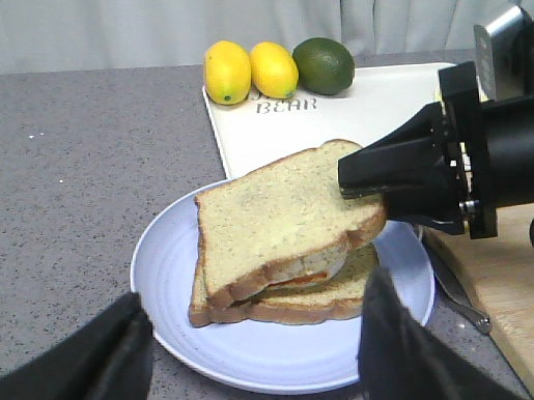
Q1. How wide does the lime measure? [centimetres]
A1. 7.0

Q2. quick check: the plate or the lime closer to cam?
A2. plate

Q3. How much distance separates the camera from the bread? [centimetres]
A3. 35.8

